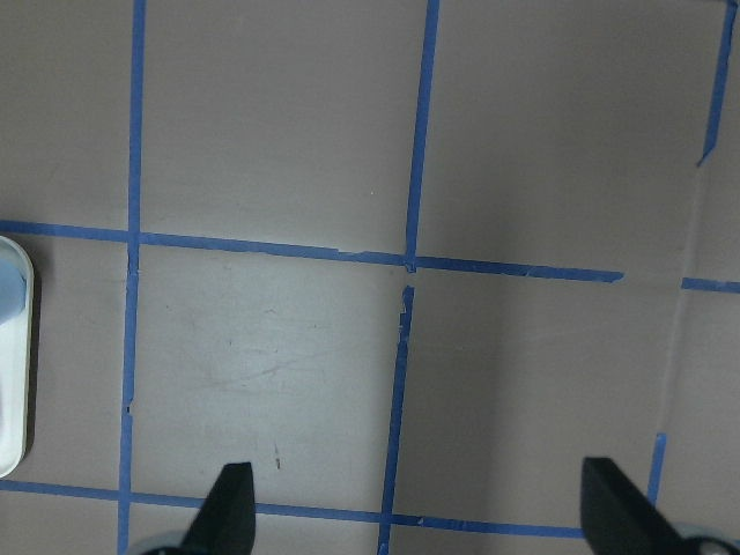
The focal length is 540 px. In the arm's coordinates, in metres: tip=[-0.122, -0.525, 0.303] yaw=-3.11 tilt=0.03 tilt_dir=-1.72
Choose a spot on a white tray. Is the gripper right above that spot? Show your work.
White tray: at (16, 328)
Where the gripper would land: (388, 316)
Offset right in the picture ≈ -0.322 m
Offset up in the picture ≈ -0.001 m
Picture right, in the arm's axes = (cos(yaw), sin(yaw)) = (cos(-3.11), sin(-3.11)) = (-1.000, -0.032)
Picture up, in the arm's axes = (-sin(yaw), cos(yaw)) = (0.032, -1.000)
Move = offset right * picture right + offset up * picture up = -0.322 * (-1.000, -0.032) + (-0.001) * (0.032, -1.000) = (0.322, 0.011) m
Goal = tip + move = (-0.122, -0.525) + (0.322, 0.011) = (0.200, -0.514) m
Length of the move = sqrt(0.322^2 + 0.011^2) = 0.322 m
Lined up (within 0.02 m)? 0.322 >= 0.02, so no
